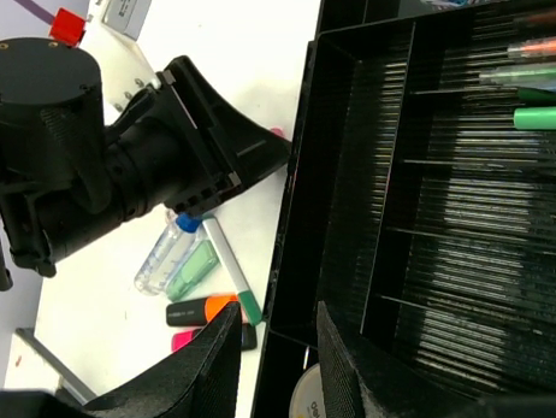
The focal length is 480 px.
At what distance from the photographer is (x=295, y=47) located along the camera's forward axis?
0.422m

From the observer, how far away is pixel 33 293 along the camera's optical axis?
783 mm

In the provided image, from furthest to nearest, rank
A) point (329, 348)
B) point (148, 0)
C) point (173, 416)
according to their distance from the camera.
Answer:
point (148, 0)
point (329, 348)
point (173, 416)

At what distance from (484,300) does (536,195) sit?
6.7 centimetres

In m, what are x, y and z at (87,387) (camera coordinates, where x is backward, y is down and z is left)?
(-0.603, 0.233, 0.249)

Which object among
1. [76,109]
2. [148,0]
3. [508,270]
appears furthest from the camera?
[148,0]

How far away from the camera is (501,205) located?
0.915ft

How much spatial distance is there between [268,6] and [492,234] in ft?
0.985

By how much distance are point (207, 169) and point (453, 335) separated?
0.189 meters

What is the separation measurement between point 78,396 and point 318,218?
44.3cm

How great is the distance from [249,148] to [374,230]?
0.110m

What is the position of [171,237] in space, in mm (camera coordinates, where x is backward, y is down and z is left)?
(-470, 29, 105)

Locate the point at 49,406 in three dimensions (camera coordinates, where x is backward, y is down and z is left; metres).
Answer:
(-0.034, 0.015, 0.017)

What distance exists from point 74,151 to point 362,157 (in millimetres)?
201

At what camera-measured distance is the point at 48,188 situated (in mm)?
246

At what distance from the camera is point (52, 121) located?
0.708 ft

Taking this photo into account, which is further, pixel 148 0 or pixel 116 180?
pixel 148 0

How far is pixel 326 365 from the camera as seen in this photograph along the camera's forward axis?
11.9 cm

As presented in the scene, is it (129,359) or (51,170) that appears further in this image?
(129,359)

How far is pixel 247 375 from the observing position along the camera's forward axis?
40.8 centimetres

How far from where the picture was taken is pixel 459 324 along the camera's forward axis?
11.22 inches

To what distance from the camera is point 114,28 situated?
1.025 feet

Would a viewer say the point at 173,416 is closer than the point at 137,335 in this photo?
Yes
